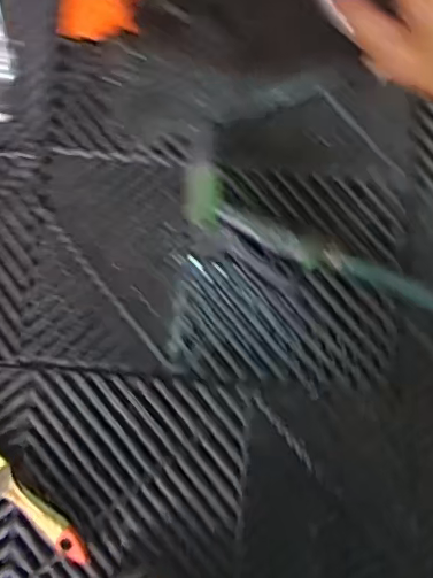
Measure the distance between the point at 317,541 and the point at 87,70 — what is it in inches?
19.18

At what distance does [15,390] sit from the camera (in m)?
0.631

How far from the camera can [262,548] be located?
62.4 centimetres

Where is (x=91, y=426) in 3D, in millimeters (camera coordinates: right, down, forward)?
(-116, 124, 633)

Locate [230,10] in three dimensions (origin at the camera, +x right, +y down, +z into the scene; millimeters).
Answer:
(14, -296, 690)

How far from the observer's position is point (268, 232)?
0.617 m

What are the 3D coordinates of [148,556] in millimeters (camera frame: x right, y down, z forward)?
(-62, 234, 626)

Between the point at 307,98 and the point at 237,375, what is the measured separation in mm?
277

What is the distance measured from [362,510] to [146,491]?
0.192 m

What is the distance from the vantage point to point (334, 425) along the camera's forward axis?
636 millimetres

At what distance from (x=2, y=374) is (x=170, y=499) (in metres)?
0.191

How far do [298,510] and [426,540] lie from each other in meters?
0.112

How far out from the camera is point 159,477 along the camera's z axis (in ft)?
2.066

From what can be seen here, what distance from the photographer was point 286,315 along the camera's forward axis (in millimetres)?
643

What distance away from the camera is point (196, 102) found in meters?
0.645

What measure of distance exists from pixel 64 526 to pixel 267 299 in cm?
27.1

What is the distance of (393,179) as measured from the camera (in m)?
0.652

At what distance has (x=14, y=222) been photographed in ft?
2.095
